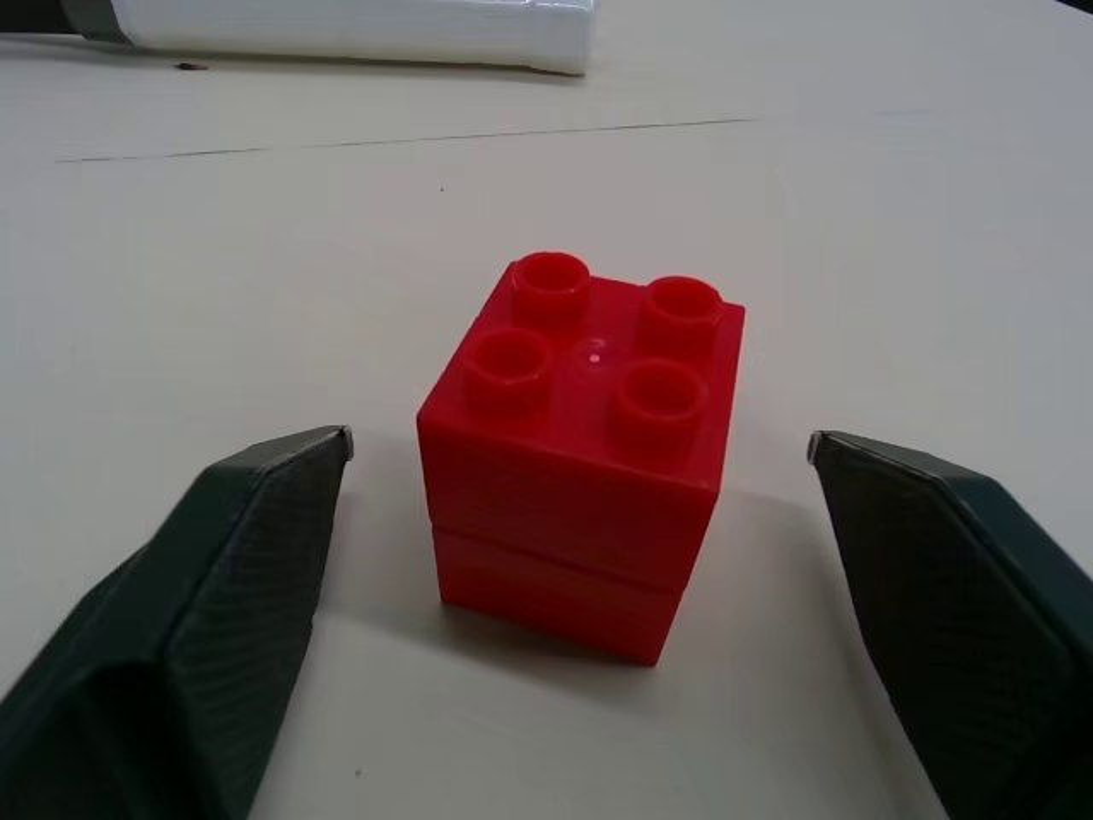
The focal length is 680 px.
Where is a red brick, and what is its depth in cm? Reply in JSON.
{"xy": [583, 463], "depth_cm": 6.8}
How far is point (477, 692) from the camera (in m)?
0.087
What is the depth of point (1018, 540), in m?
0.062
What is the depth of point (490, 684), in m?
0.088
